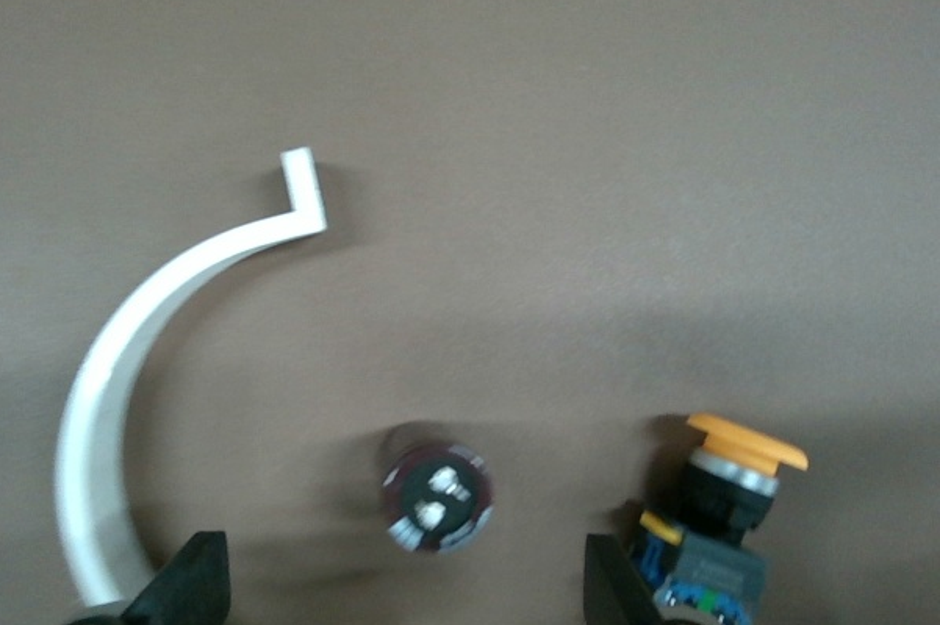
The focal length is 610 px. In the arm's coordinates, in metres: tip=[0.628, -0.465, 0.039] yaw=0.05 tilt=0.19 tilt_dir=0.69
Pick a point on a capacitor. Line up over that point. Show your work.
Capacitor: at (437, 499)
Spot straight below the gripper: (396, 529)
Gap right in the picture ≈ 0.008 m
Gap up in the picture ≈ 0.020 m
Picture right, in the arm's axes = (cos(yaw), sin(yaw)) = (cos(0.05), sin(0.05)) = (0.999, 0.050)
Picture up, in the arm's axes = (-sin(yaw), cos(yaw)) = (-0.050, 0.999)
Move = gap right × picture right + gap up × picture up = 0.008 × (0.999, 0.050) + 0.020 × (-0.050, 0.999) = (0.007, 0.020) m
Goal = tip + move = (0.628, -0.465) + (0.007, 0.020) = (0.635, -0.445) m
Distance to move = √(0.007² + 0.020²) = 0.021 m
Lined up to begin with (within 0.02 m)? 0.021 ≥ 0.02, so no
